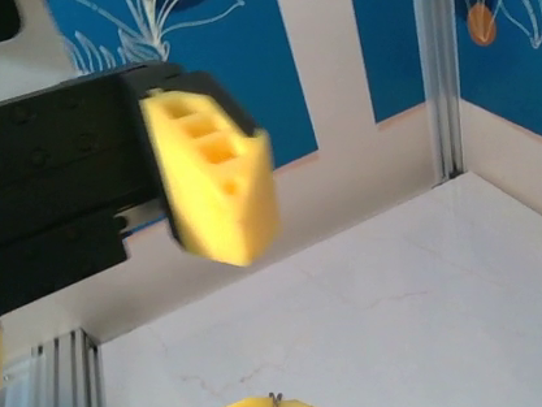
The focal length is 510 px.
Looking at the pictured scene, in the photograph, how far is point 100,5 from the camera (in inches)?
26.01

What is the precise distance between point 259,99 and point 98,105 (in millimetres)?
626

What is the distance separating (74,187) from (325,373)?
537 millimetres

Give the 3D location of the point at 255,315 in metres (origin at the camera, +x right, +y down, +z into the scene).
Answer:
(-0.024, 0.170, 0.768)

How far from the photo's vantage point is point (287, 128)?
2.705ft

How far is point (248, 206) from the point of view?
13.3cm

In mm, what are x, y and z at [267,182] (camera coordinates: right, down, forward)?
(-1, -6, 144)

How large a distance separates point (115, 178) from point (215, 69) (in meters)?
0.588

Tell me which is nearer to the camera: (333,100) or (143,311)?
(333,100)

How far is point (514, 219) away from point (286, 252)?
0.379 meters

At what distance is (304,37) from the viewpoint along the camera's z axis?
2.520ft

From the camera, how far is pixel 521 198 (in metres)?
0.811

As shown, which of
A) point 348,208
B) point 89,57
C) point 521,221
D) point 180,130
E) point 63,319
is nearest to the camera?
point 180,130

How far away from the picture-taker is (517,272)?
69.1cm

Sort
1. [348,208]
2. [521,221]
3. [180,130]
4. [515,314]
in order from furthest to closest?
[348,208] > [521,221] > [515,314] > [180,130]

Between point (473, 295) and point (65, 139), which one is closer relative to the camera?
point (65, 139)

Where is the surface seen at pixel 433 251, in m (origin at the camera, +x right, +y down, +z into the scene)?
(0.246, 0.073, 0.772)

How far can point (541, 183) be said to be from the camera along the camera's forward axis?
0.755 meters

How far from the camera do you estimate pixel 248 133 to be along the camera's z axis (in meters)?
0.152

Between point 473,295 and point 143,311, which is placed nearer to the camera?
point 473,295

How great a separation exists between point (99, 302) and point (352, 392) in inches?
18.20

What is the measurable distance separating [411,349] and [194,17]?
1.715 ft

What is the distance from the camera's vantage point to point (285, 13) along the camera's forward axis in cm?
74.4
